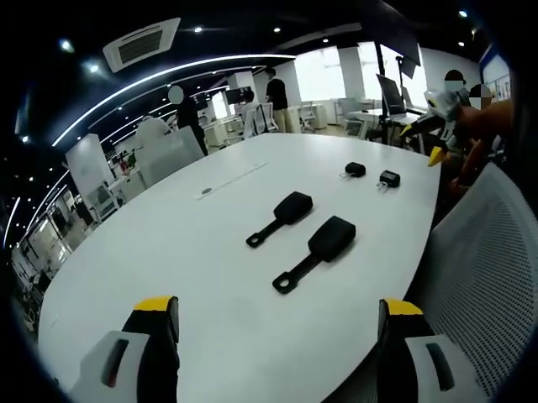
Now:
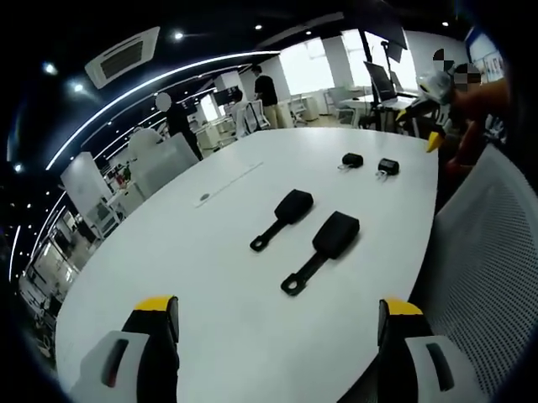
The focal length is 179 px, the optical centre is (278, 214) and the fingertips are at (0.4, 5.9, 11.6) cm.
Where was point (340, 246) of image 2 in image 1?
[336, 249]
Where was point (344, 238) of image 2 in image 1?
[339, 242]
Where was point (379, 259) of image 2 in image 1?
[373, 265]
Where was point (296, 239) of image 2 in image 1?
[292, 239]
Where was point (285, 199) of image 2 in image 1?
[285, 200]
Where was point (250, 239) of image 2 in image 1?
[247, 235]
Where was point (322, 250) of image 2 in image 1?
[316, 252]
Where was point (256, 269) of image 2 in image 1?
[251, 265]
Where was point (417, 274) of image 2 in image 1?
[409, 283]
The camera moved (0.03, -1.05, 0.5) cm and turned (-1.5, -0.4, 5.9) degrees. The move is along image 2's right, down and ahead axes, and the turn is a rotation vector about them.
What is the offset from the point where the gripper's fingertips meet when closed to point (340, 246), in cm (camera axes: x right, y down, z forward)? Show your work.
Same point in image 1: (336, 249)
Lens distortion: small
Without the rotation = (336, 249) rotated by (1.5, 0.4, -5.9) degrees = (340, 238)
Parallax in y = 238 - 246 = -8 px, too small to triangulate
Depth by eye: about 24.8 cm
Right of the camera: about 9.2 cm
Down from the camera: about 4.7 cm
Offset = (right, down, depth) - fingertips = (9.2, 4.7, 24.8) - (0.4, 5.9, 11.6) = (8.8, -1.2, 13.2) cm
If I closed now, would that point be between the fingertips? no
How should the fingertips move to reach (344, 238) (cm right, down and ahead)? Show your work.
Same point in image 1: (339, 242)
Lens distortion: small
Without the rotation = (339, 242) rotated by (1.5, 0.4, -5.9) degrees = (343, 231)
Parallax in y = 231 - 238 = -7 px, too small to triangulate
Depth by eye: about 25.1 cm
Right of the camera: about 9.8 cm
Down from the camera: about 3.6 cm
Offset = (right, down, depth) - fingertips = (9.8, 3.6, 25.1) - (0.4, 5.9, 11.6) = (9.4, -2.3, 13.5) cm
If I closed now, would that point be between the fingertips? no
